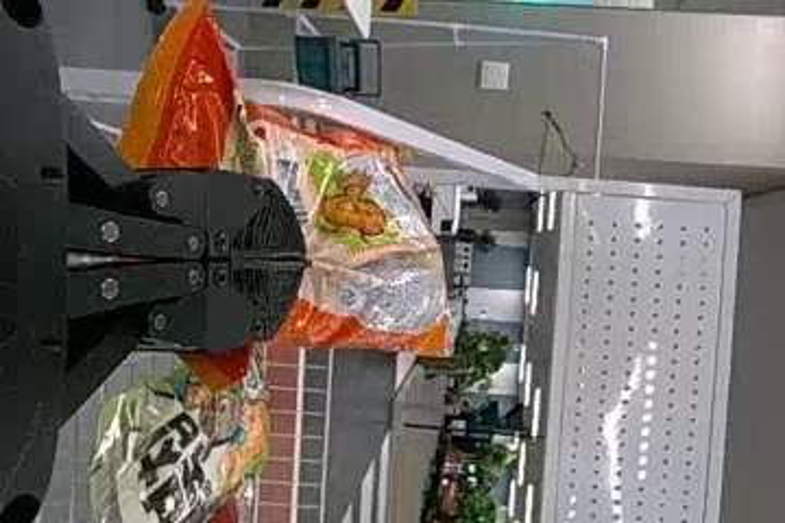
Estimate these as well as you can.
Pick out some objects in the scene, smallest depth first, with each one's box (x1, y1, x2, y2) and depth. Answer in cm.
- green snack bag: [89, 346, 270, 523]; 33.4 cm
- white perforated metal shelf: [515, 181, 739, 523]; 51.2 cm
- green potted plant: [473, 445, 517, 490]; 676.8 cm

